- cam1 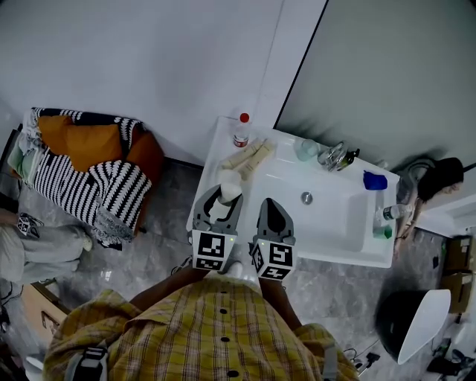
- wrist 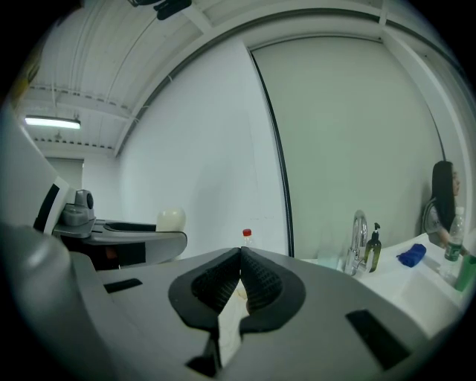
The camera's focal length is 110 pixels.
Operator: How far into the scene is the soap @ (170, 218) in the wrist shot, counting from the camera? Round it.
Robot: Roughly 12 centimetres
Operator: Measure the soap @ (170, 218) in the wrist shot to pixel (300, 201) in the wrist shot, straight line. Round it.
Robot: Roughly 64 centimetres
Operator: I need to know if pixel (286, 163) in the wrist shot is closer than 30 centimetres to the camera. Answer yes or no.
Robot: No
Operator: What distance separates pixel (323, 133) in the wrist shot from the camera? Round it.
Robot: Roughly 53 centimetres
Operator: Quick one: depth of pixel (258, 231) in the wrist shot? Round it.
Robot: Roughly 53 centimetres
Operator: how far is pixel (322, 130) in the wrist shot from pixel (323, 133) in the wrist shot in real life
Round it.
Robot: Roughly 2 centimetres
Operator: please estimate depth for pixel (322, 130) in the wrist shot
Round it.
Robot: Roughly 53 centimetres
